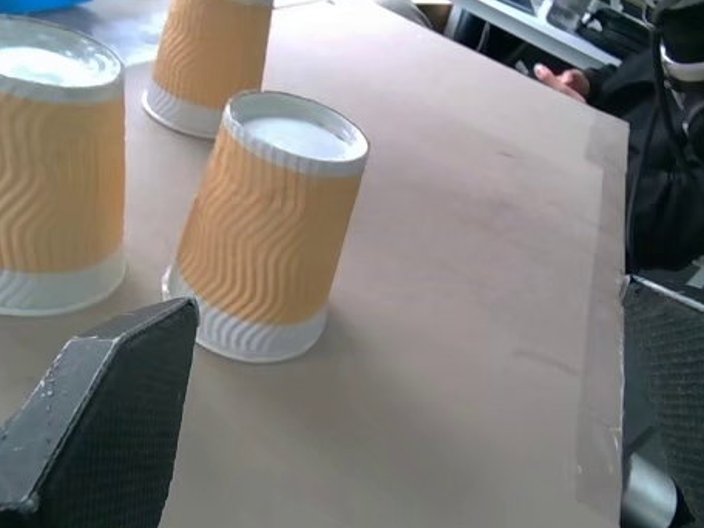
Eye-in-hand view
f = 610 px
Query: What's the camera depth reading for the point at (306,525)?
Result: Roughly 189 mm
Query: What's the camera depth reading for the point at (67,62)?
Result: Roughly 200 mm
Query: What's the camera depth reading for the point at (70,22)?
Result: Roughly 427 mm
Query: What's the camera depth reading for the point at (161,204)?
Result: Roughly 297 mm
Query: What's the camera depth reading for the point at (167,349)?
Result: Roughly 86 mm
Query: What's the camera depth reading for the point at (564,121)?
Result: Roughly 658 mm
